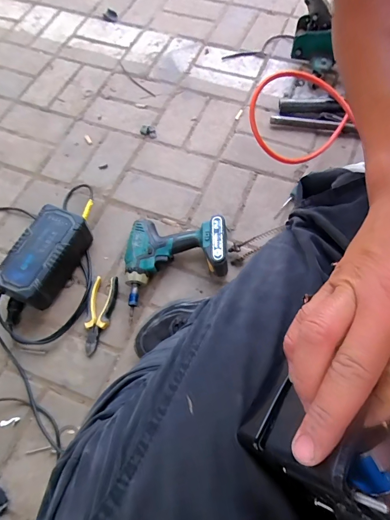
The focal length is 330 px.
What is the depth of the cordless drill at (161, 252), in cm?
65.8
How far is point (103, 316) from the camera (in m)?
0.646
